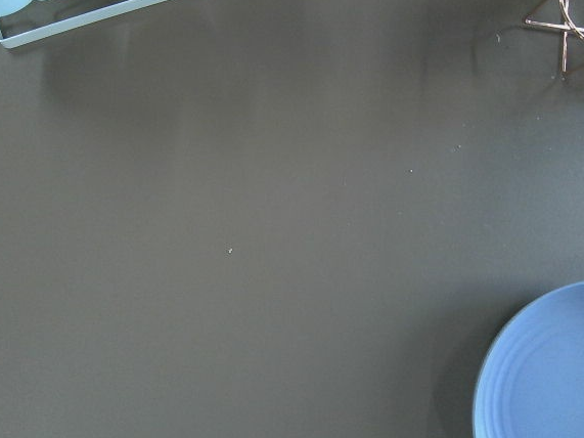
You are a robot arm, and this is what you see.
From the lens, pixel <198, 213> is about 40 centimetres away.
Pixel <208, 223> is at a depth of 40 centimetres.
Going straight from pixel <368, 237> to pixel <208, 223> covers 14 centimetres.
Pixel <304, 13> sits 42 centimetres from the camera.
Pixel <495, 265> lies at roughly 42 centimetres from the camera.
